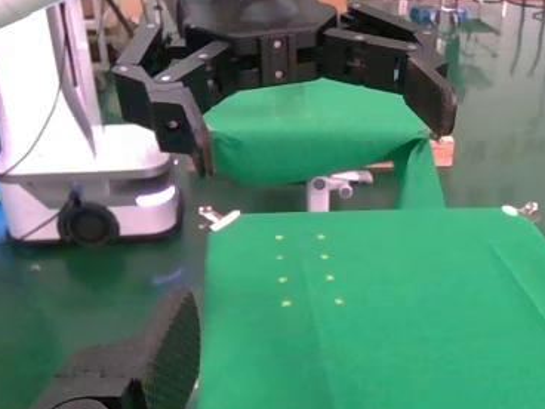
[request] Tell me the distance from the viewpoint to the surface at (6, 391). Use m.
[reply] 1.540m or so.
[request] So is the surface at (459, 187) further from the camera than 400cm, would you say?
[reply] no
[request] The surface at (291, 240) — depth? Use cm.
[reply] Roughly 107.5cm from the viewpoint.
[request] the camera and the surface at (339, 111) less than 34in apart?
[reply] no
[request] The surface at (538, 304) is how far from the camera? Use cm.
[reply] Maybe 87.1cm.
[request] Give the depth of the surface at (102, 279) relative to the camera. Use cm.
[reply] Around 192.5cm.
